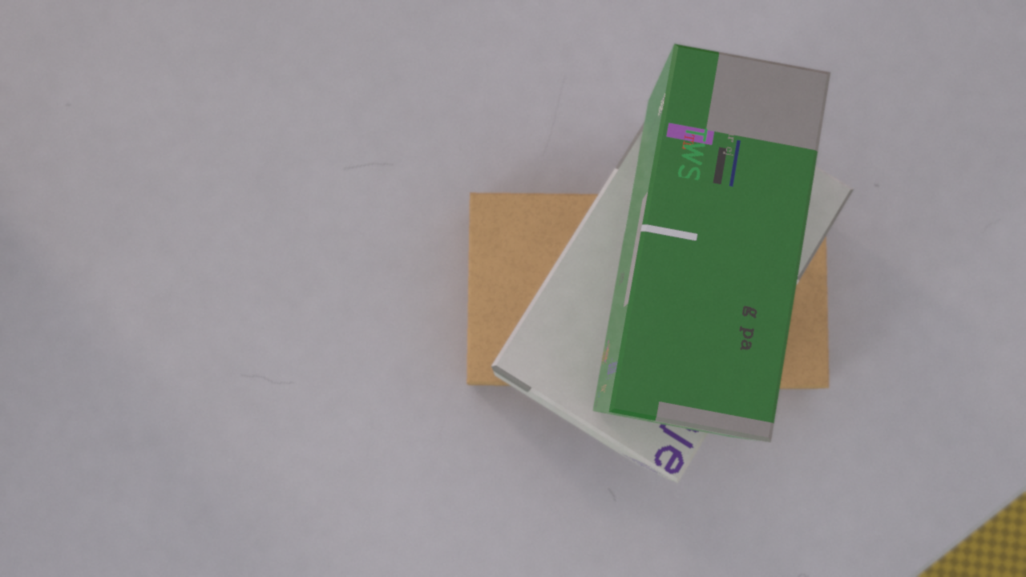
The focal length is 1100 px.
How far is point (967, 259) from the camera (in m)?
0.334
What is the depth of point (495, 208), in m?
0.314
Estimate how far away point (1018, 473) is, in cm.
32.7
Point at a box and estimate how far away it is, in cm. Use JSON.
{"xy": [713, 244], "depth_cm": 19.9}
